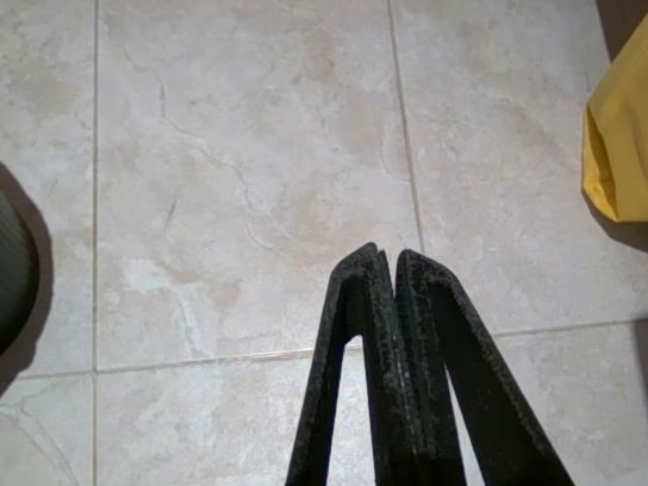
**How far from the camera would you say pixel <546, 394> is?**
approx. 65.9 centimeters

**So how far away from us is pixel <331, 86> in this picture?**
approx. 77.7 centimeters

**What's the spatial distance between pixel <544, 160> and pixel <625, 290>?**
approx. 14.6 centimeters

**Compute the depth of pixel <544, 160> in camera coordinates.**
approx. 74.1 centimeters

